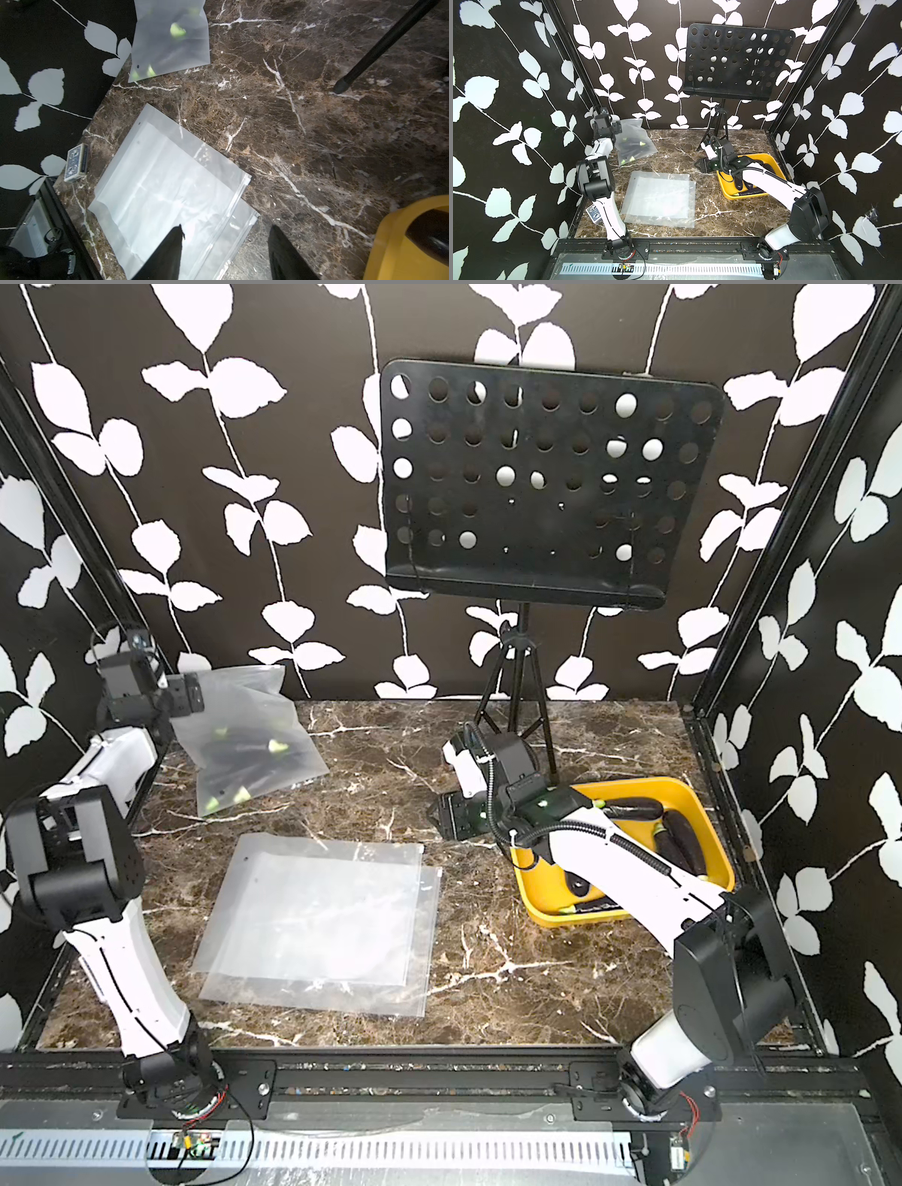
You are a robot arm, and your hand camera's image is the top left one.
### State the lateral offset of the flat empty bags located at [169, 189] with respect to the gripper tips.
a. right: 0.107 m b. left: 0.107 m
b

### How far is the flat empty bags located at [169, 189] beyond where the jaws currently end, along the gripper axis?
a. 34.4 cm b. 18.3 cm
b

